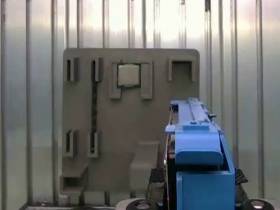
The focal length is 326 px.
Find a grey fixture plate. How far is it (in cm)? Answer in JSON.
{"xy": [130, 121], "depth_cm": 49.4}
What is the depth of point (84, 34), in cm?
50.6
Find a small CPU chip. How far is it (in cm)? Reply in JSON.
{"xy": [128, 75], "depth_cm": 48.7}
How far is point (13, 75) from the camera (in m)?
0.503
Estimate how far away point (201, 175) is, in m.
0.119
